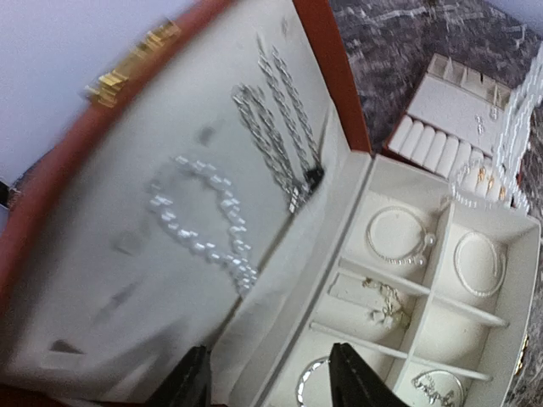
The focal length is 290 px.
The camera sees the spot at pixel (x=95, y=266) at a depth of 9 centimeters.
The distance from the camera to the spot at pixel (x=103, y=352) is 9 centimeters.
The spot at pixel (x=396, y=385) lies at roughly 17 centimeters from the camera.
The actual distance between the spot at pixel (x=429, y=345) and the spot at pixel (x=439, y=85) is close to 30 centimeters.
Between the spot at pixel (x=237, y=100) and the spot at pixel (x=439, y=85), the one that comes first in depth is the spot at pixel (x=237, y=100).
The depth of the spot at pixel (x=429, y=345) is 20 centimeters.
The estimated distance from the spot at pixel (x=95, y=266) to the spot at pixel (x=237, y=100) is 9 centimeters.
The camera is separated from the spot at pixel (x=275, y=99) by 14 centimeters.
